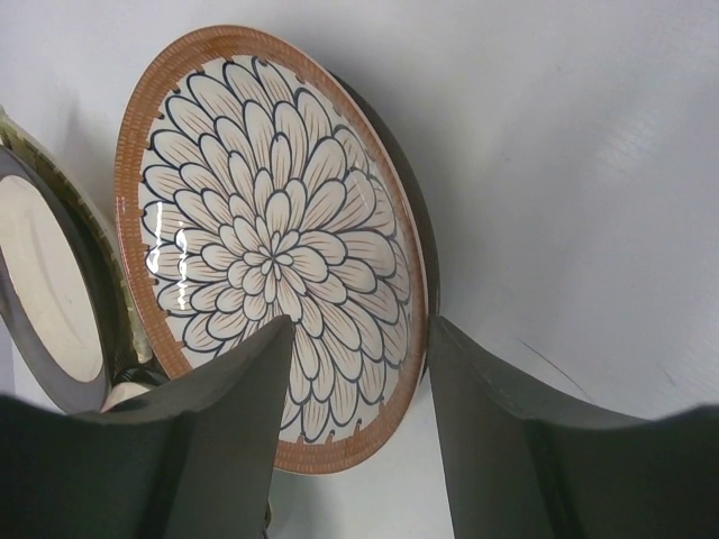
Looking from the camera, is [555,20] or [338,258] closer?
[555,20]

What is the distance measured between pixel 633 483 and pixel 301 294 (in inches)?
7.25

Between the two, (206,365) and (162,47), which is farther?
(162,47)

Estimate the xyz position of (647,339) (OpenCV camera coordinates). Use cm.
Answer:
(9.9, 2.2, 15.0)

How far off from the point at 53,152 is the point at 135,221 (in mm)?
235

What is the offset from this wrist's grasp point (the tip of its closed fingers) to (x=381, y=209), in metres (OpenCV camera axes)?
(0.009, -0.043, 0.018)

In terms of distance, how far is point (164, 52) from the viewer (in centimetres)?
18.6

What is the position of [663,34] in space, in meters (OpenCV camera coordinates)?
(0.090, -0.072, 0.130)

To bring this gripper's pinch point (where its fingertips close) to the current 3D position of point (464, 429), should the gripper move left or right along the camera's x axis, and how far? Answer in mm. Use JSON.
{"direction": "right", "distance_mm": 24}

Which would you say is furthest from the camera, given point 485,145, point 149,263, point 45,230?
point 45,230

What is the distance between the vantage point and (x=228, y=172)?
0.738ft

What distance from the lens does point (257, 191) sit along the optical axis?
0.215m

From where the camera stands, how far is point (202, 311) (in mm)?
260

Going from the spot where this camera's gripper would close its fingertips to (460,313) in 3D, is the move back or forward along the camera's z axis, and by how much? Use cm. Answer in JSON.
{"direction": "forward", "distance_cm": 4.2}

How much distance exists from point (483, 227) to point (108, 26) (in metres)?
0.304

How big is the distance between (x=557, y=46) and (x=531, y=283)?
0.084 m

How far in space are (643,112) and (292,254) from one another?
0.149m

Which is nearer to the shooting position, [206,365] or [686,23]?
[206,365]

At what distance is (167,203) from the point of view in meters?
0.247

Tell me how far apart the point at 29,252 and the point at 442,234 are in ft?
1.265

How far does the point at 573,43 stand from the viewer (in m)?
0.144

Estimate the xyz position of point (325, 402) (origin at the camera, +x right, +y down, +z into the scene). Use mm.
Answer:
(-18, 63, 217)

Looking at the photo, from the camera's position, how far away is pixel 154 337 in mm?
261

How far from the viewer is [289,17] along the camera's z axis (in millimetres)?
206

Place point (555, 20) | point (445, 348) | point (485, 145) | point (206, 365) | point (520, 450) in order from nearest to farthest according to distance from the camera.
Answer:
point (520, 450), point (206, 365), point (445, 348), point (555, 20), point (485, 145)

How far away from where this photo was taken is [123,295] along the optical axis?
0.958 ft

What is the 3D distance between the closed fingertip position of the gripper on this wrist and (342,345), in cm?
6.3
